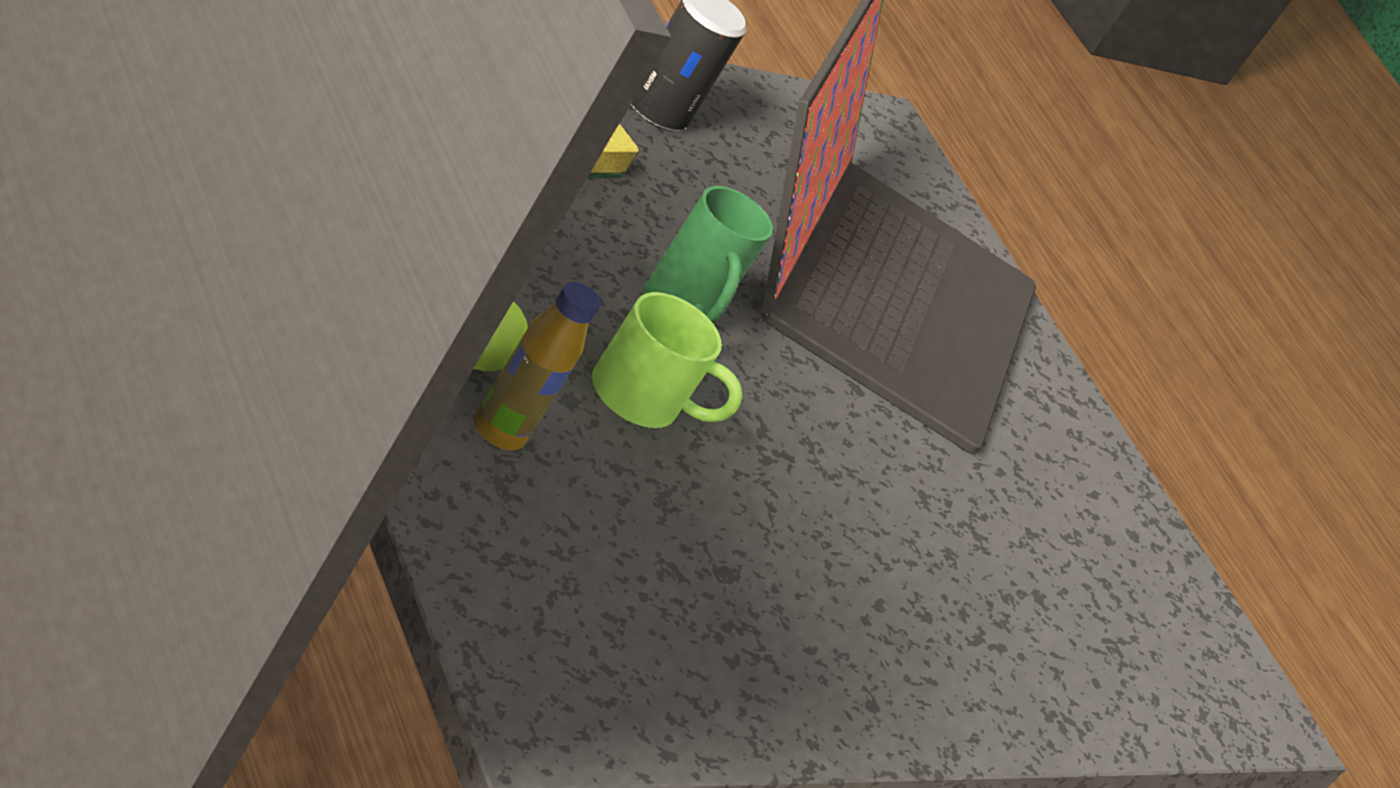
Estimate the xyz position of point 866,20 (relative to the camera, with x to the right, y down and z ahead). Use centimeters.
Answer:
(15.2, -34.1, 219.1)

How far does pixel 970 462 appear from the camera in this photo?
2.092m

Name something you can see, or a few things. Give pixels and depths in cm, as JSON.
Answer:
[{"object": "can", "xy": [689, 62], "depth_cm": 220.0}, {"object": "mug", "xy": [712, 251], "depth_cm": 197.1}]

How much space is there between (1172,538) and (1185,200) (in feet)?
8.900

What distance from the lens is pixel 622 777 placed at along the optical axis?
159.6 centimetres

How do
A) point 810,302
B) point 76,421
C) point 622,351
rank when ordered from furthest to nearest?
1. point 810,302
2. point 622,351
3. point 76,421

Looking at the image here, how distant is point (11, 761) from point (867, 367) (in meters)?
0.826

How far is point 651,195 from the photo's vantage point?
215.4 cm

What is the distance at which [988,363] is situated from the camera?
7.239 ft

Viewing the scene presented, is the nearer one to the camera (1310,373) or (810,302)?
(810,302)

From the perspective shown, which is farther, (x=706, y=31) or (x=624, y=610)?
(x=706, y=31)

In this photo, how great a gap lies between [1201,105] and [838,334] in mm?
3257

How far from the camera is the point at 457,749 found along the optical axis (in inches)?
61.71

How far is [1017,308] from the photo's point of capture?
231.0 centimetres

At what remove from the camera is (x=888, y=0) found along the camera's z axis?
4.770 m

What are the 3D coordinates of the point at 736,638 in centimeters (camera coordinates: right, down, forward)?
(2.7, 17.9, 176.0)

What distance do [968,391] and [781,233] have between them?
0.244 meters

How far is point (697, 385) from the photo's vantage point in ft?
6.229
